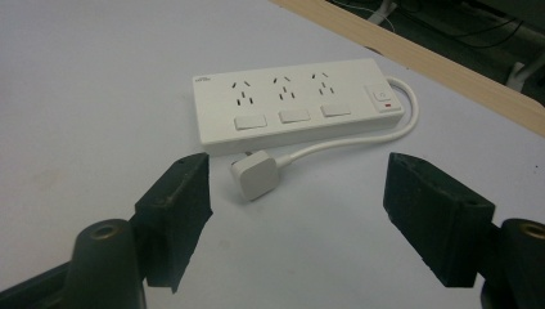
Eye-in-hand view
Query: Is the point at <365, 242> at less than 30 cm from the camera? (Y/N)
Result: Y
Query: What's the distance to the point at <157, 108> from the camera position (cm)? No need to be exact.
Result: 30 cm
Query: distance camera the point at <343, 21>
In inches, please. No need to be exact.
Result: 18 in
